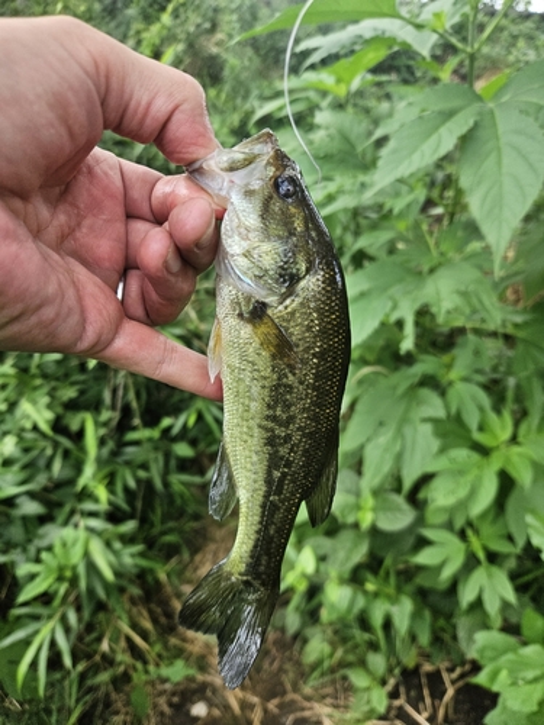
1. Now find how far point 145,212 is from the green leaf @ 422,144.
about 20.8 cm
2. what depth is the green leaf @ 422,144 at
about 49.6 cm
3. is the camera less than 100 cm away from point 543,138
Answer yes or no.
yes
